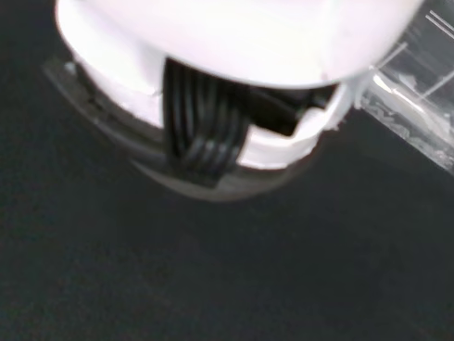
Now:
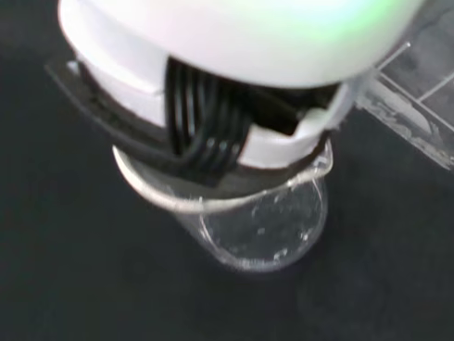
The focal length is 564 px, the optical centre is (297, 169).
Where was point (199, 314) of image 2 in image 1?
[90, 143]
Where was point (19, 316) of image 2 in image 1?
out of view
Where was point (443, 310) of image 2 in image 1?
[341, 144]
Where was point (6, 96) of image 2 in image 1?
out of view
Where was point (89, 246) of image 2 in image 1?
out of view
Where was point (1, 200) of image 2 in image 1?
out of view
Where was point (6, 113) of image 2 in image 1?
out of view
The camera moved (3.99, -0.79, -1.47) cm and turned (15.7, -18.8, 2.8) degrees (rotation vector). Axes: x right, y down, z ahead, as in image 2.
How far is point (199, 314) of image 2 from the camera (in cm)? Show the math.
Same point in image 1: (90, 143)
Lens distortion: small
Without the rotation = (90, 143) rotated by (-15.7, 18.8, -2.8) degrees = (285, 303)
Parallax in x = 285 - 199 = 86 px
Pixels from centre = 285 - 297 = -12 px
Depth = (focal length * move right - pixels from centre * move ahead) / parallax = (564 * 3.99 - (-12) * (-1.47)) / 86 = (2250.36 - 17.64) / 86 = 2232.72 / 86 = 26.0 cm
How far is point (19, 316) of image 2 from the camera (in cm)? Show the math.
Same point in image 1: out of view, so can't triangulate
Depth by eye ~ 26.5 cm
